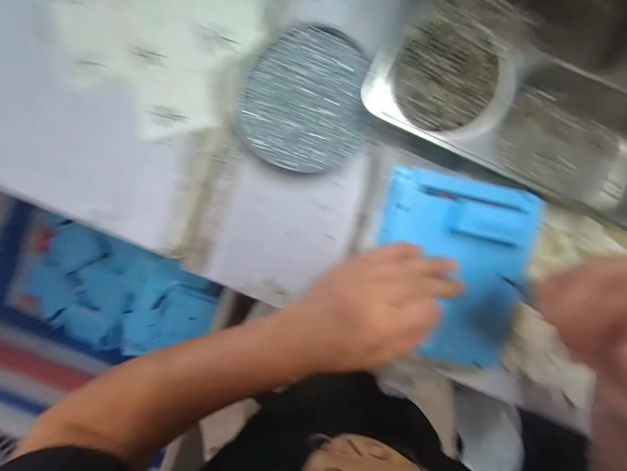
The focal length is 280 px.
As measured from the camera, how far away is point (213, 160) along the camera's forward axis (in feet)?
0.956

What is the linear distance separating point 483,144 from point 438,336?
174 millimetres

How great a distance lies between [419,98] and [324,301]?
0.639 feet

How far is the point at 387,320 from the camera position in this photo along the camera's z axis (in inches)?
7.70

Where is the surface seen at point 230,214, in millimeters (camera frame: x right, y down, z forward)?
(-90, -23, 300)

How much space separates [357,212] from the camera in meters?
0.289

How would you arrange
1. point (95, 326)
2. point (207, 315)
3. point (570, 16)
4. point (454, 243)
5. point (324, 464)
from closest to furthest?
point (324, 464) < point (454, 243) < point (570, 16) < point (207, 315) < point (95, 326)

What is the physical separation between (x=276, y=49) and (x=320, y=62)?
0.044m

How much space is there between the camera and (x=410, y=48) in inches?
9.50

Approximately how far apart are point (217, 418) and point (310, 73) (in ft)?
1.484

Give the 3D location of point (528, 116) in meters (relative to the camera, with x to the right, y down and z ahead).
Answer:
(0.210, -0.116, 0.272)

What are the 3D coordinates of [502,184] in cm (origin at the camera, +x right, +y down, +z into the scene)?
(16.7, -4.5, 24.5)

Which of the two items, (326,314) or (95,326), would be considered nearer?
(326,314)

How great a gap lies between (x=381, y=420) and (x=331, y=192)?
0.327m

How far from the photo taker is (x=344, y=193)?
11.40 inches

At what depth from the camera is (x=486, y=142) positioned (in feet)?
0.825

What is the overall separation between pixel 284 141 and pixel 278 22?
0.402 feet

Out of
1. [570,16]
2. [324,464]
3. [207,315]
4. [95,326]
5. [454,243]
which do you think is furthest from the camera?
[95,326]

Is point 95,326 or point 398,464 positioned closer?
point 398,464

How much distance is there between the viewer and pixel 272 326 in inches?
9.29

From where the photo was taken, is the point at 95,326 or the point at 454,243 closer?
the point at 454,243

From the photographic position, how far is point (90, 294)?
2.896 feet

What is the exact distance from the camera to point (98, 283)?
88.8cm
